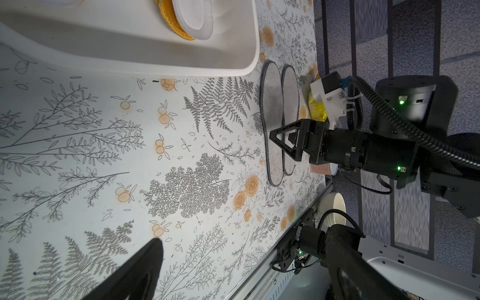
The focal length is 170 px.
### How much up or down, in end-effector terms, separates the jaws' aim from the grey felt insole near (270, 82), in inches?
up by 1.6

### On which side, left or right, of the fingers is the grey felt insole near (270, 82)?
right

### Ignoring left-right and up-down, how far ahead of the fingers along the approach axis is the grey felt insole near (270, 82), in inches?
13.1

